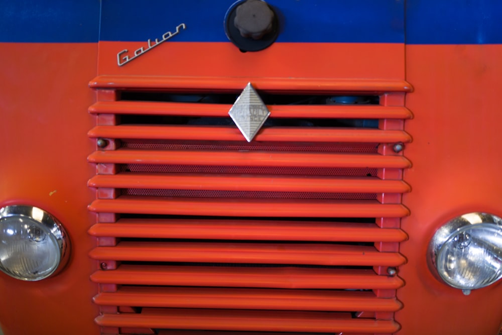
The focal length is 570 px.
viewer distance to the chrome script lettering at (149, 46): 1.26 meters
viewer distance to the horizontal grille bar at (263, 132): 1.26 meters
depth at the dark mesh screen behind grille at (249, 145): 1.29 meters
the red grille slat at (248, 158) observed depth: 1.26 meters
